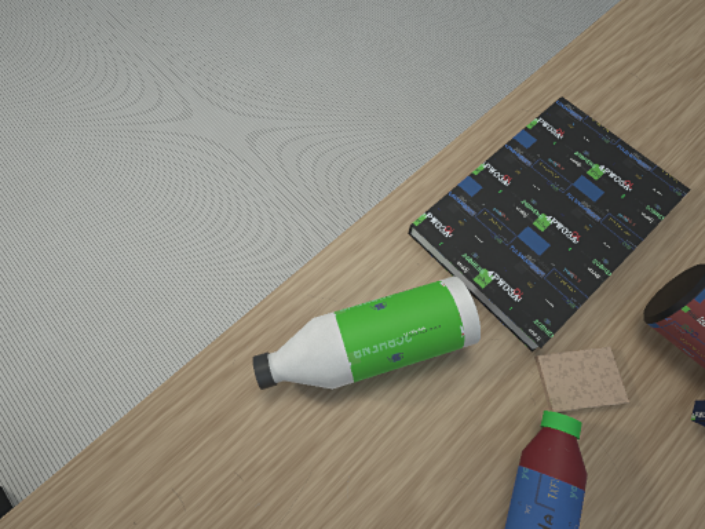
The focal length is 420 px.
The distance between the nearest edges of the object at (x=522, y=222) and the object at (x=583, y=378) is 5 millimetres.
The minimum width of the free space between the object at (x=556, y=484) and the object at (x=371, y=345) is 78 millimetres.
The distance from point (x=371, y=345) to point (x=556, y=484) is 175 millimetres.
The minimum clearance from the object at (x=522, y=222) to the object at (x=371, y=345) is 17 millimetres.
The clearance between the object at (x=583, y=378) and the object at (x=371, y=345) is 65 millimetres.
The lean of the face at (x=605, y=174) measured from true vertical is 90 deg.
